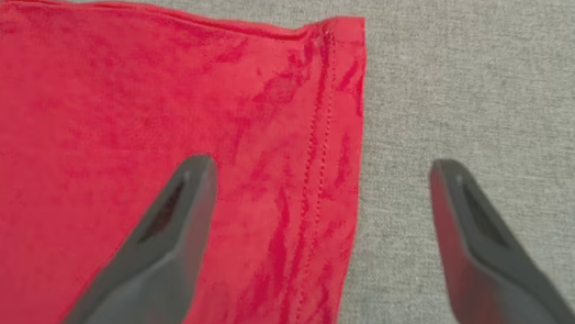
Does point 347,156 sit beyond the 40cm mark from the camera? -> No.
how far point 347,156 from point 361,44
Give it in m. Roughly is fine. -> 0.05m.
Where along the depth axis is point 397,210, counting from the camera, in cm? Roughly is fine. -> 18cm.
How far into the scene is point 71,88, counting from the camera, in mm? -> 193mm.
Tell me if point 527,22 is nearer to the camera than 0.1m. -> No.
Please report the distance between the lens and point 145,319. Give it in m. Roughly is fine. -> 0.08m.
